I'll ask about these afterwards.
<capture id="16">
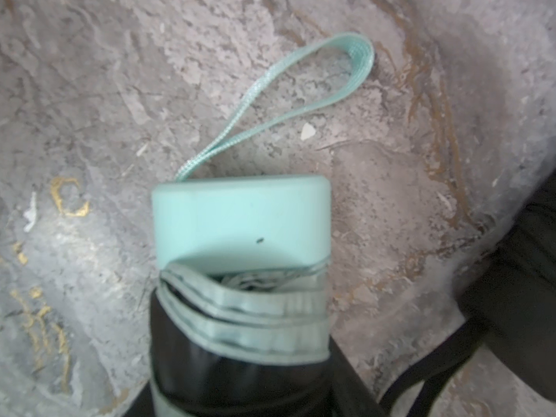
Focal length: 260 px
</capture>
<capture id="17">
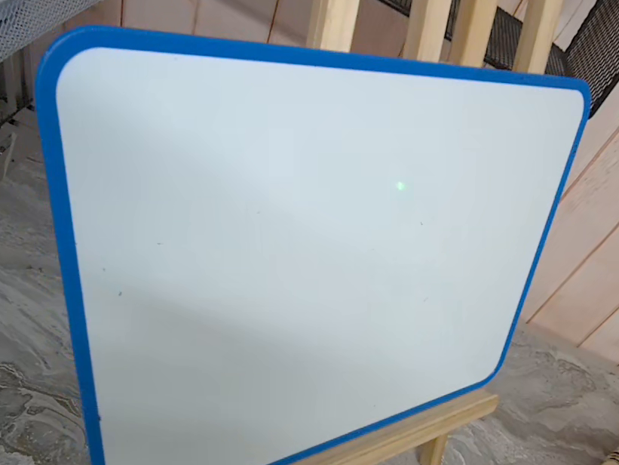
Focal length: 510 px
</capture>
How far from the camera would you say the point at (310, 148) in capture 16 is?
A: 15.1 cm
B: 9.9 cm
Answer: B
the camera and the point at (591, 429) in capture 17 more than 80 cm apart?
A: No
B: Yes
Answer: A
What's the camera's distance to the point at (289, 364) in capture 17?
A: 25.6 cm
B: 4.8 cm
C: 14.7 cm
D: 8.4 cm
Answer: A
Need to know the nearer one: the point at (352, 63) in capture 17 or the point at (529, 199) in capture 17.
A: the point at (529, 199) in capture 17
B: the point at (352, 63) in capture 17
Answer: B
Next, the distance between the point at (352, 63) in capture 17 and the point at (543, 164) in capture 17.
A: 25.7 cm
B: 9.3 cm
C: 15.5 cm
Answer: C
